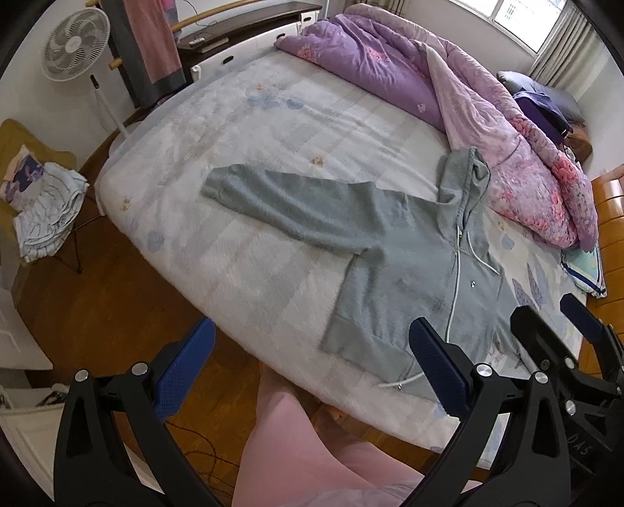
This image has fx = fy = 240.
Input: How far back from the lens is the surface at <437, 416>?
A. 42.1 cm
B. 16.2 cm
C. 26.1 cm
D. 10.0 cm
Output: A.
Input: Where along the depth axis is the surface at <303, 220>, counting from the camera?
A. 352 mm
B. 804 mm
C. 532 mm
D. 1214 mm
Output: C.
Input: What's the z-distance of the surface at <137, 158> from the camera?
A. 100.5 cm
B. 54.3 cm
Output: B.
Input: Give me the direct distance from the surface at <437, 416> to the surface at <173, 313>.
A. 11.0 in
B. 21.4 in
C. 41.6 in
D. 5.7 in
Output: C.
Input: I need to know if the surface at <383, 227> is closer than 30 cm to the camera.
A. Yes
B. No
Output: B.
